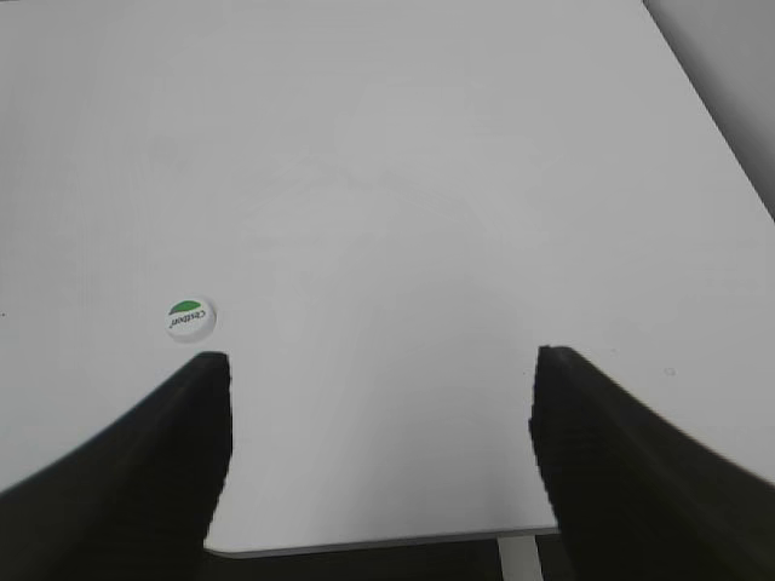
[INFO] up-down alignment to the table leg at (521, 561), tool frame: down by 215mm
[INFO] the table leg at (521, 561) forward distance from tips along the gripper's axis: 136mm
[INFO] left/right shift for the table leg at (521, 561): right by 79mm
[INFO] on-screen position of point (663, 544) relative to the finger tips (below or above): below
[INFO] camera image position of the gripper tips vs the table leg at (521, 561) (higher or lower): higher
